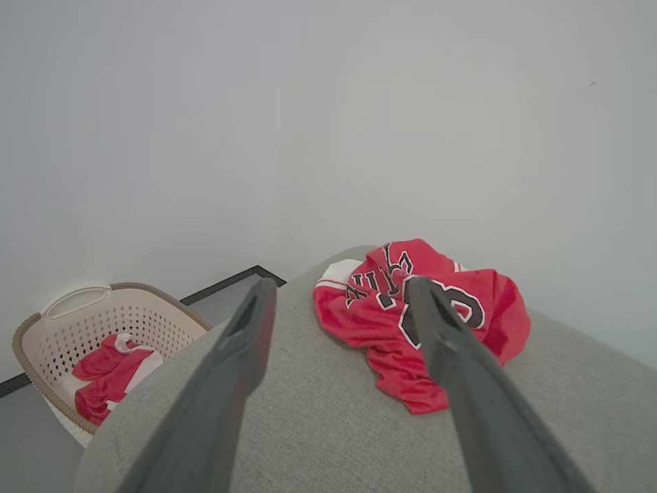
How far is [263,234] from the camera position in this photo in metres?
1.016

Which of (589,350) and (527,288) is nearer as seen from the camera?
(589,350)

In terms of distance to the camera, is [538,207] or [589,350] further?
[538,207]

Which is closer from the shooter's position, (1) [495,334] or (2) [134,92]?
(1) [495,334]

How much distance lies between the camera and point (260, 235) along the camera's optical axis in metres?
1.018

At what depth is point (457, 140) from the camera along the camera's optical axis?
65.4cm

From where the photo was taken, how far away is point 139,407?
0.926 ft

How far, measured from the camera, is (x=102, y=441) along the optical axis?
257 millimetres

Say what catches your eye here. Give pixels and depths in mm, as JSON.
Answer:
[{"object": "garment", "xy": [374, 322], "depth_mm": 328}]

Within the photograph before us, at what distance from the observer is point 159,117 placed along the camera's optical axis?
63.0cm

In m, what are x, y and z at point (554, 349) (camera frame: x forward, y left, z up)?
(0.415, -0.287, -0.132)

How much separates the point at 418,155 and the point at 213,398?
0.706 m

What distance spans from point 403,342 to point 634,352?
1.904 feet

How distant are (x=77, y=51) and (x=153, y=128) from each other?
16.3 centimetres

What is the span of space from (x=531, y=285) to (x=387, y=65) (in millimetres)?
537

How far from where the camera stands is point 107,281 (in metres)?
0.693

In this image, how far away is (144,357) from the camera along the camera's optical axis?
0.649 metres

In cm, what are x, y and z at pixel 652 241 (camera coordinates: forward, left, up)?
(53.4, -55.3, 0.8)
